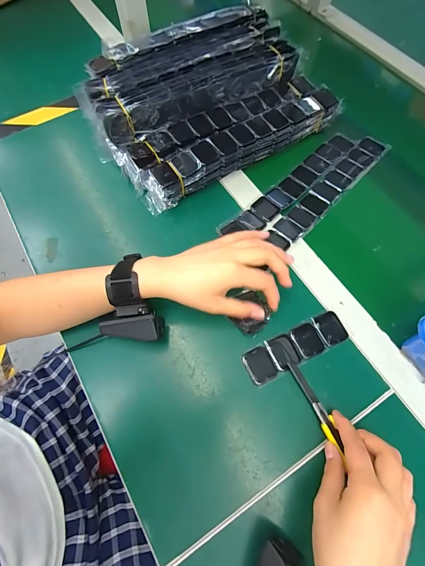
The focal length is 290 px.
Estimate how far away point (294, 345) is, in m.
0.34
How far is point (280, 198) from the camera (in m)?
0.44
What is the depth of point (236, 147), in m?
0.42
